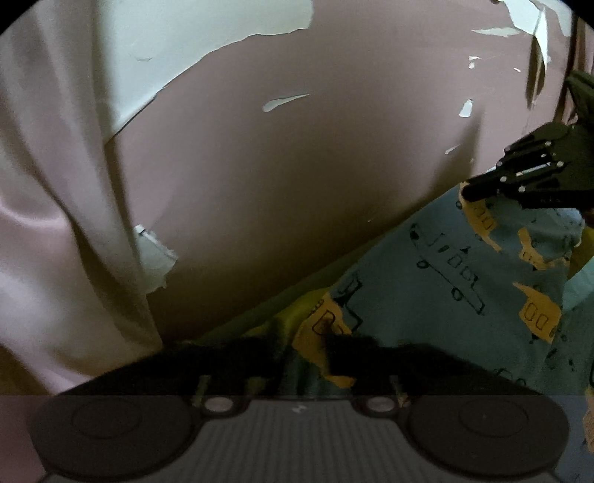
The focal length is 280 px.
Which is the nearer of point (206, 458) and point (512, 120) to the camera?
point (206, 458)

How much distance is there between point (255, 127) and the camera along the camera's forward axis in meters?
0.143

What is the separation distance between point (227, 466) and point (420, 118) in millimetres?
269

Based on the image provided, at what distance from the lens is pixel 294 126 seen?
15.7cm

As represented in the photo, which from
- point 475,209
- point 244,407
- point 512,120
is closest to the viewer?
point 244,407

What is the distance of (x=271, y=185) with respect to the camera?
176 mm

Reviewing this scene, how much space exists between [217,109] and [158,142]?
0.035 meters

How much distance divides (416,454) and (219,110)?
0.156 meters

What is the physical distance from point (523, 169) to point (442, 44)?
13.4 cm

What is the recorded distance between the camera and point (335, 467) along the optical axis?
1.49 inches

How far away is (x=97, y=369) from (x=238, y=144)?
6.52 inches

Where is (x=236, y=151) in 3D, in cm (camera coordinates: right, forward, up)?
(-3.7, 14.7, 5.9)

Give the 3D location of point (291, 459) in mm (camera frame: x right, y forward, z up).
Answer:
(-2, 41, -38)

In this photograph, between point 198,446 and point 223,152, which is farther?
point 223,152

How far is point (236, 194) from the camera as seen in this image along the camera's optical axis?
16.4 cm

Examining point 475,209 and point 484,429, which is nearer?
point 484,429

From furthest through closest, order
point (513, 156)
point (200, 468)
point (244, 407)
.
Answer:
point (513, 156)
point (244, 407)
point (200, 468)

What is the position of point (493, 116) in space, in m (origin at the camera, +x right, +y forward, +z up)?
(0.274, 0.284, 0.198)

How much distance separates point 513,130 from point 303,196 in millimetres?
450

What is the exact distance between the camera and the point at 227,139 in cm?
13.9

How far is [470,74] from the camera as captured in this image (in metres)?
0.211

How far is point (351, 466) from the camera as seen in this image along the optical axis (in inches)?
1.49

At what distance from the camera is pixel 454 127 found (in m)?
0.247
